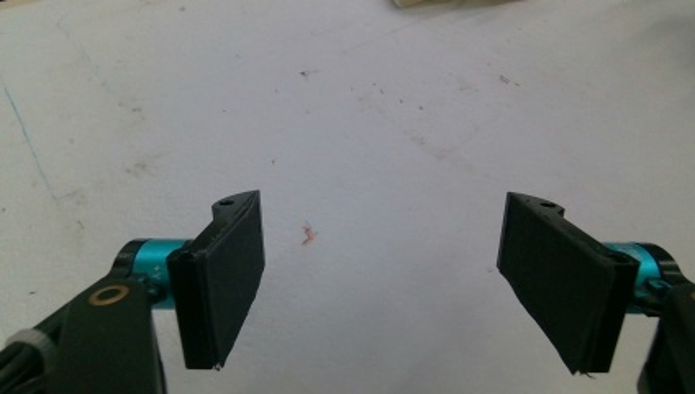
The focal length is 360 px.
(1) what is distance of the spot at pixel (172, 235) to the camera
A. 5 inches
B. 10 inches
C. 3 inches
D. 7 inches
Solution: D
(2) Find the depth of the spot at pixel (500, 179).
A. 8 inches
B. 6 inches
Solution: A
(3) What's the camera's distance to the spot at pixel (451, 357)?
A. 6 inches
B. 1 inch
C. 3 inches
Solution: A
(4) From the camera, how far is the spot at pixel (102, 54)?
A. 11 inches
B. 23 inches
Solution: A
